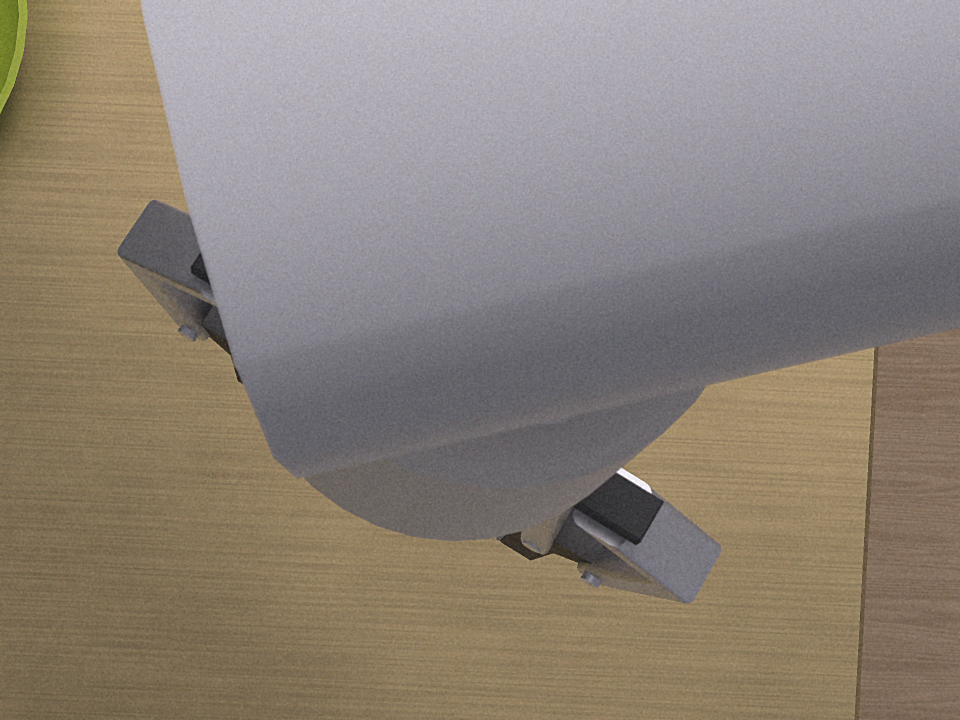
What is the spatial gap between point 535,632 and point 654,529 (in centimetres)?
34.0

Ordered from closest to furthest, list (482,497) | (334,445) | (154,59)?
(154,59) < (334,445) < (482,497)

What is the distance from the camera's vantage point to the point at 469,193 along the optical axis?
0.19m

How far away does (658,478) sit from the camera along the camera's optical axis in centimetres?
73.8

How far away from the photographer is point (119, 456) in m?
0.74

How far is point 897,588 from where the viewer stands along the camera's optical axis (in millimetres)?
1383

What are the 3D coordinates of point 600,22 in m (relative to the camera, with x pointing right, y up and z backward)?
(0.011, 0.031, -0.183)

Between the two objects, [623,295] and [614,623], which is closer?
[623,295]

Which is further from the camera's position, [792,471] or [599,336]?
[792,471]

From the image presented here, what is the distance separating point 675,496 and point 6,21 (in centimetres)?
29.4

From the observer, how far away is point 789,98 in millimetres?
185

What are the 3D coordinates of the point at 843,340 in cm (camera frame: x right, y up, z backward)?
(3.8, 0.2, -21.2)

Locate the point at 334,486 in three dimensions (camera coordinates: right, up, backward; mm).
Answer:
(-24, -21, -328)

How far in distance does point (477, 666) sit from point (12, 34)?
28.1 cm

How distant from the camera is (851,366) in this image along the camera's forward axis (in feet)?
2.42

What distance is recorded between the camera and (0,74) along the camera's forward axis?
0.71 m

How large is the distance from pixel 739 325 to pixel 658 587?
21.9 cm

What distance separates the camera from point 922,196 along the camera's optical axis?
19.1 centimetres

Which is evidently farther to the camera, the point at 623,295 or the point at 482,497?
the point at 482,497

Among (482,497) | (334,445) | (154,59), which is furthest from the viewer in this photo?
(482,497)

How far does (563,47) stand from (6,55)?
1.829 feet

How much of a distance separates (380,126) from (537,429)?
105 millimetres

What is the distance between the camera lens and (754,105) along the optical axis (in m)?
0.18
